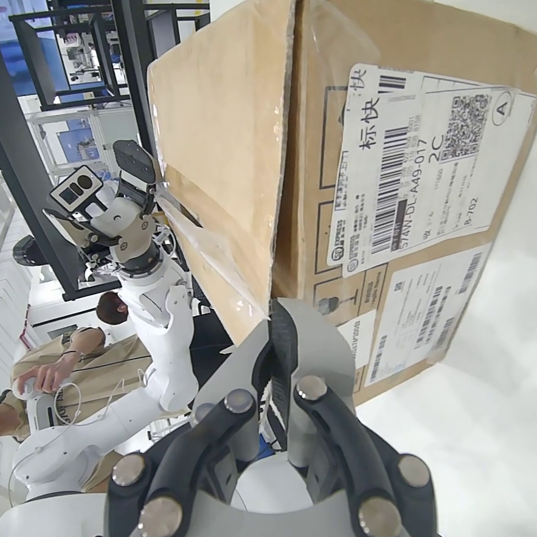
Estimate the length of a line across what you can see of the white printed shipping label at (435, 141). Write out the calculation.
Actual span ≈ 8.2 cm
Endpoints: (422, 249), (444, 76)
Span in the image = √((444 − 422)² + (249 − 76)²) = 174 px
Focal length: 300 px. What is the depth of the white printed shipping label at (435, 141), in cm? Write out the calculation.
Depth = focal length × actual span / span in the image = 300 × 8.2 / 174 = 14.1 cm
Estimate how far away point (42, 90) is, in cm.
118.7
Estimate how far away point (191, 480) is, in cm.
6.3
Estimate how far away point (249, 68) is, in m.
0.104
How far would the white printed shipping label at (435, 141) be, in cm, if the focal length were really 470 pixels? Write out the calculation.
Depth = focal length × actual span / span in the image = 470 × 8.2 / 174 = 22.1 cm
